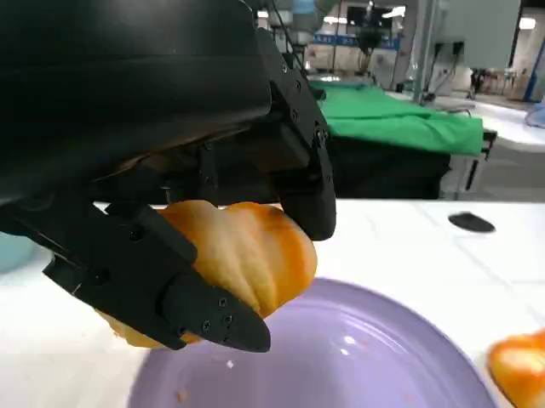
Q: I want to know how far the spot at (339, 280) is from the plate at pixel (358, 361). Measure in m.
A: It comes to 0.065 m.
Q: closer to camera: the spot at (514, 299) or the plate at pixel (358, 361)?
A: The plate at pixel (358, 361) is closer to the camera.
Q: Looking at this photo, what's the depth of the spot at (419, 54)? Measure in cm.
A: Roughly 117.8 cm.
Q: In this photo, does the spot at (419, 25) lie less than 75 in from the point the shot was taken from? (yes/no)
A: Yes.
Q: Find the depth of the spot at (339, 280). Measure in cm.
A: The spot at (339, 280) sits about 27.5 cm away.
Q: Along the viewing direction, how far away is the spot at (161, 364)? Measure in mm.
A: It's about 204 mm away.
